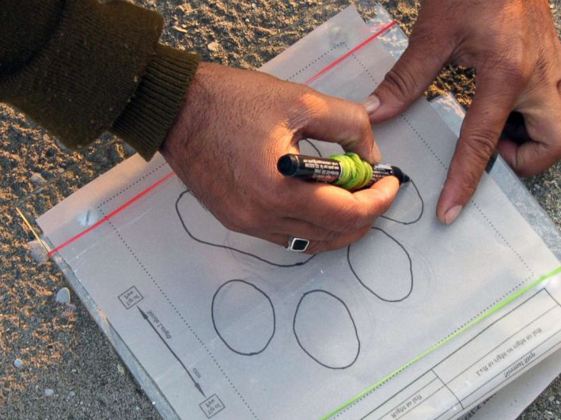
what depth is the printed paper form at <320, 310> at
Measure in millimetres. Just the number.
447
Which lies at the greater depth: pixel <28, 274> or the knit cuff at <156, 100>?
pixel <28, 274>
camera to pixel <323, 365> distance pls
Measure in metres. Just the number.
0.44
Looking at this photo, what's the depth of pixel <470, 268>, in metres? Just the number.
0.44
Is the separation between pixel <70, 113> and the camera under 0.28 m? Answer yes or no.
No.
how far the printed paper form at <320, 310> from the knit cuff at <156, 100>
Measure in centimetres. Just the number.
14
